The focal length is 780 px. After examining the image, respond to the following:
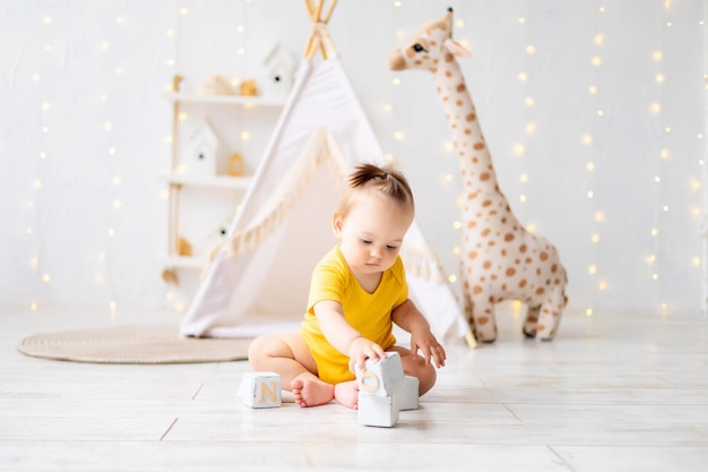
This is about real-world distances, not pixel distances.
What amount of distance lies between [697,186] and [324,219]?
1812mm

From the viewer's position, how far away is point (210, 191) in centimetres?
350

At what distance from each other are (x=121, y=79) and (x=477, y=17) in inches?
63.7

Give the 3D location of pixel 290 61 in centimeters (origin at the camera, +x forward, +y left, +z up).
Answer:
(339, 28, 75)

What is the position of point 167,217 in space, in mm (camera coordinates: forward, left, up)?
(3459, 820, 80)

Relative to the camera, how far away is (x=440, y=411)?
1.47m

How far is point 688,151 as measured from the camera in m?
3.57

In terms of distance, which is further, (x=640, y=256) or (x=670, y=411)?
(x=640, y=256)

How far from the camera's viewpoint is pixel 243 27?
3.50 m

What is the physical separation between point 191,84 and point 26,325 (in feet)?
4.20

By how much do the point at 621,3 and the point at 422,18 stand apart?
3.01ft

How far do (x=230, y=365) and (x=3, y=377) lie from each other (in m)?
0.53

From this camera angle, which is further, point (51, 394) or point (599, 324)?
point (599, 324)

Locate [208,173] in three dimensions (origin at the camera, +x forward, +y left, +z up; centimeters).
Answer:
(338, 63, 27)

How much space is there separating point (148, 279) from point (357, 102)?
56.4 inches

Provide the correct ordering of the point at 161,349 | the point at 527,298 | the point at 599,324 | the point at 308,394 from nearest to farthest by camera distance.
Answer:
1. the point at 308,394
2. the point at 161,349
3. the point at 527,298
4. the point at 599,324

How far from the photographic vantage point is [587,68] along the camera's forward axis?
3.57 metres

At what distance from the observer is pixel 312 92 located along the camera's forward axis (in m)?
2.62

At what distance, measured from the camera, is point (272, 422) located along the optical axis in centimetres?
136

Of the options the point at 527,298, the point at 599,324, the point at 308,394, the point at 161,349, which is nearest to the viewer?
the point at 308,394

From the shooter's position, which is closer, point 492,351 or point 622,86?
point 492,351

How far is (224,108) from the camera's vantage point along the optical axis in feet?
11.4

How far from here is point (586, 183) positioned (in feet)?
11.7
